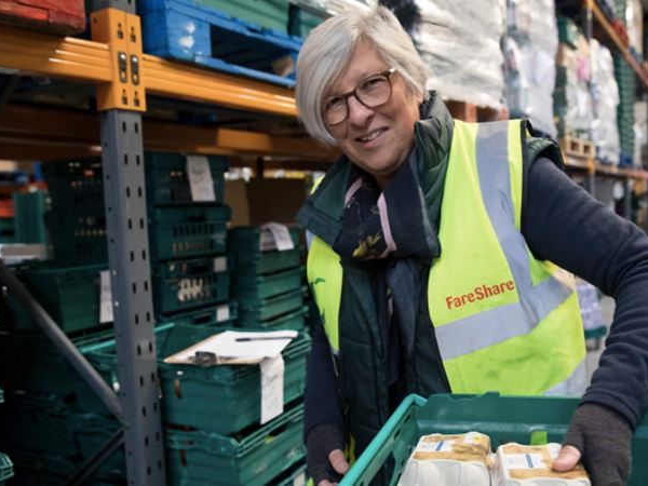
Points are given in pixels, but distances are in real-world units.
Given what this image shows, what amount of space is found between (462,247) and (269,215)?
3158 millimetres

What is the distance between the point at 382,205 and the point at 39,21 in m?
0.97

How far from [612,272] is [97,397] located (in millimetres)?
1949

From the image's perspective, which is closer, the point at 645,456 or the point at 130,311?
the point at 645,456

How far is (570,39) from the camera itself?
16.8ft

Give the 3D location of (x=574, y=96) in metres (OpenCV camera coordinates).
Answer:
(2.16, -1.26, 5.16)

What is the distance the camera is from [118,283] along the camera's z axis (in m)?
1.85

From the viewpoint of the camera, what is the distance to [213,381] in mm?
2024

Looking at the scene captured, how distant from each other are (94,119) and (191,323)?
3.66 ft

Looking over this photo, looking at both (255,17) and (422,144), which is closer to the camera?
(422,144)

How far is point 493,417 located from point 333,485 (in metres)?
0.40

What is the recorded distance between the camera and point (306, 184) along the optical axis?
4.53 m

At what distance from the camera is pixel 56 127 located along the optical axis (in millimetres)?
2870

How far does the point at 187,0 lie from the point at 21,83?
79 centimetres

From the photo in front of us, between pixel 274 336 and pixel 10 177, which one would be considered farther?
pixel 10 177

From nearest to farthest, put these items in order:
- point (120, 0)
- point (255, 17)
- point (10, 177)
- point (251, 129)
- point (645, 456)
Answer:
1. point (645, 456)
2. point (120, 0)
3. point (255, 17)
4. point (251, 129)
5. point (10, 177)

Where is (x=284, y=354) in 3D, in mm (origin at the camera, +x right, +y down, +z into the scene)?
(-147, 419, 2277)

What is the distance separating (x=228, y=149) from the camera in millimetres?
3778

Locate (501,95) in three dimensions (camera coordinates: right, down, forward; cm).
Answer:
(108, -89, 363)

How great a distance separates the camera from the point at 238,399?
2.03 meters

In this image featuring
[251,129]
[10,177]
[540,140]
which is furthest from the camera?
[10,177]

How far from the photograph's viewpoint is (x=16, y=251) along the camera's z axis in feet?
12.4

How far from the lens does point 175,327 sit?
2565mm
